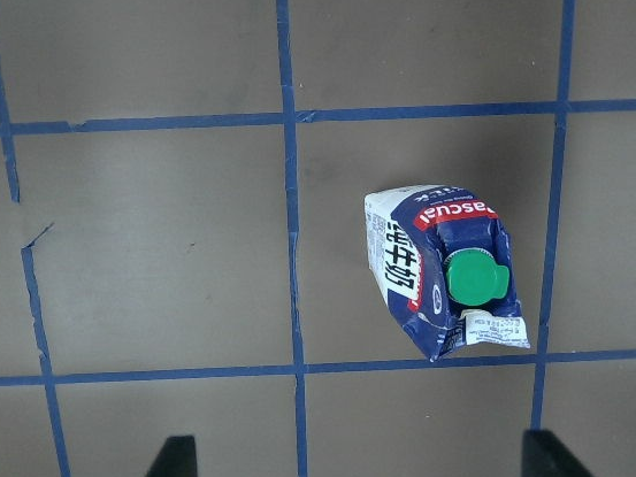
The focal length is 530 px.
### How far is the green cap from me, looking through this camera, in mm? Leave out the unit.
302

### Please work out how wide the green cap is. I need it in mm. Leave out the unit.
35

